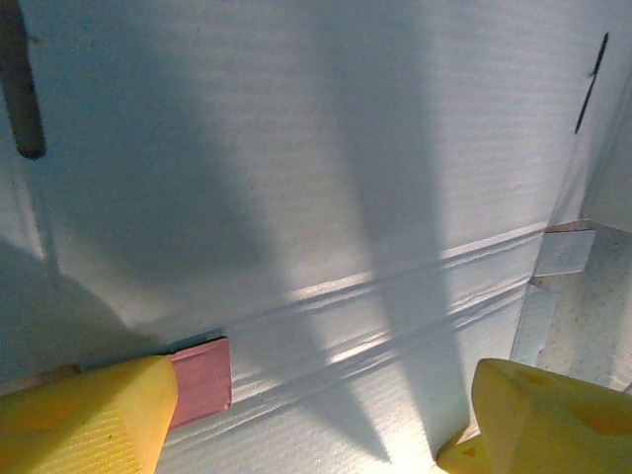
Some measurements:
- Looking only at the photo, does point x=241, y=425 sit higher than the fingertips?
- No.
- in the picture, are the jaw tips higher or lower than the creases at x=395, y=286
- The jaw tips are lower in the picture.
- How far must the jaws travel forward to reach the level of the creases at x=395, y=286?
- Along where the gripper points, the separation between its tips and the creases at x=395, y=286 is 1.8 inches.
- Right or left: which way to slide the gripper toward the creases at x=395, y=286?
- To center on the creases at x=395, y=286, the arm must translate right.
